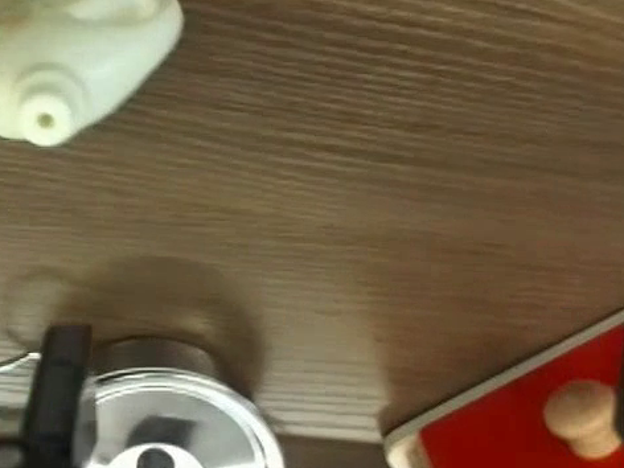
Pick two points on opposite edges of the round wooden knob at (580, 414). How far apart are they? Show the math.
Real size ~ 2.7 cm
Edges: (576, 381), (586, 457)
Size in the image = sqrt((586 - 576)**2 + (457 - 381)**2) = 77 px
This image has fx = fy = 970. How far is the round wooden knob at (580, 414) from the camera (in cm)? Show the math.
Distance = focal length * real size / size in the image = 970 * 2.7 / 77 = 34.0 cm
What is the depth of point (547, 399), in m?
0.36
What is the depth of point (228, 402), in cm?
35.3
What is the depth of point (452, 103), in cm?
33.2
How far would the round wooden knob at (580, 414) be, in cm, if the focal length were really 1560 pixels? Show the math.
Distance = focal length * real size / size in the image = 1560 * 2.7 / 77 = 54.7 cm
